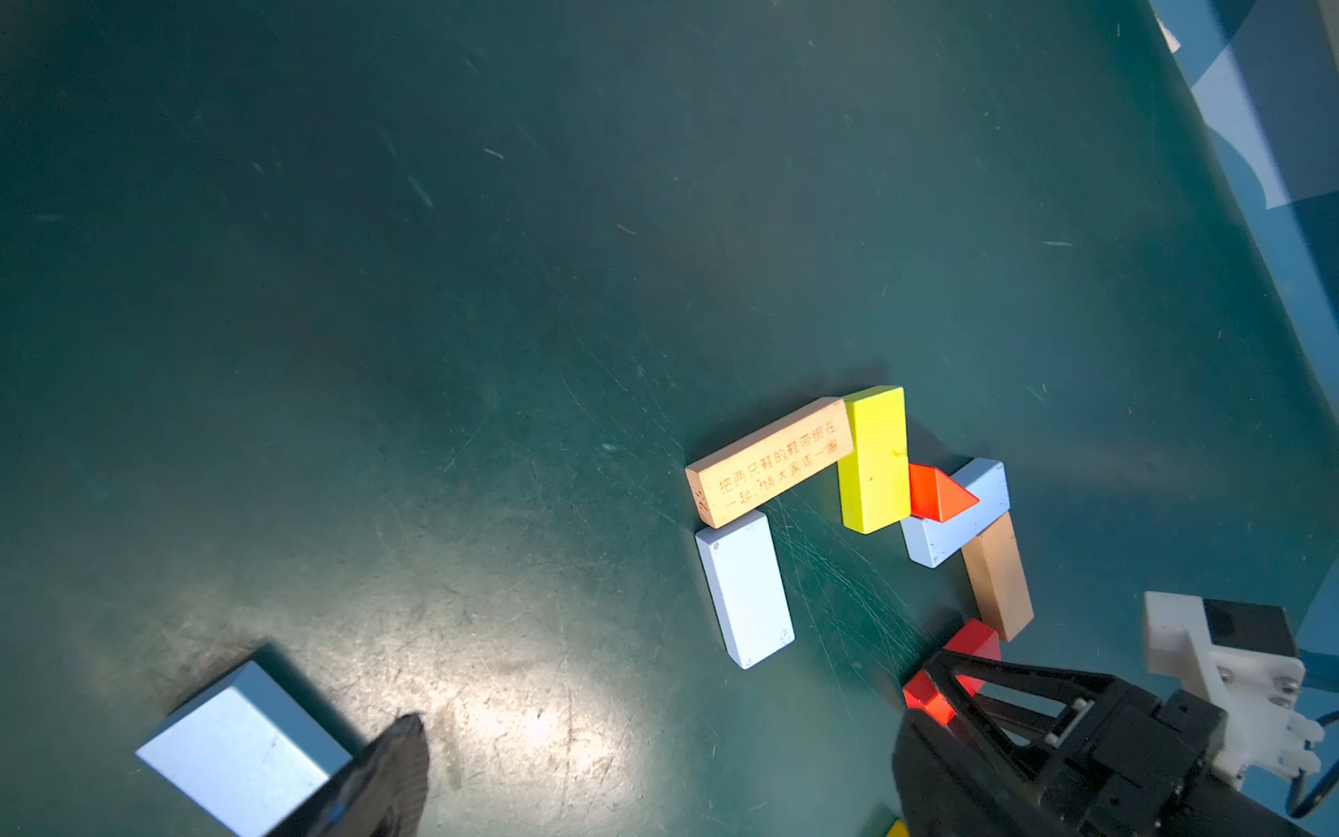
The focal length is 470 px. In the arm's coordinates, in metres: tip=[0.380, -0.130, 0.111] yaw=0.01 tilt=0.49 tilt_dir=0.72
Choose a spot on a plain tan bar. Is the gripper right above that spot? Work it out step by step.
Plain tan bar: pixel (999, 577)
Going straight down, the gripper lands at: (573, 530)
Gap right in the picture ≈ 0.228 m
Gap up in the picture ≈ -0.049 m
Picture right, in the arm's axes = (cos(yaw), sin(yaw)) = (cos(0.01), sin(0.01)) = (1.000, 0.010)
Picture up, in the arm's axes = (-sin(yaw), cos(yaw)) = (-0.010, 1.000)
Move = gap right · picture right + gap up · picture up = 0.228 · (1.000, 0.010) + (-0.049) · (-0.010, 1.000) = (0.228, -0.047) m
New position = tip + move = (0.380, -0.130) + (0.228, -0.047) = (0.608, -0.177) m
Distance to move = √(0.228² + (-0.047)²) = 0.233 m
Lined up (within 0.02 m)? 0.233 ≥ 0.02, so no
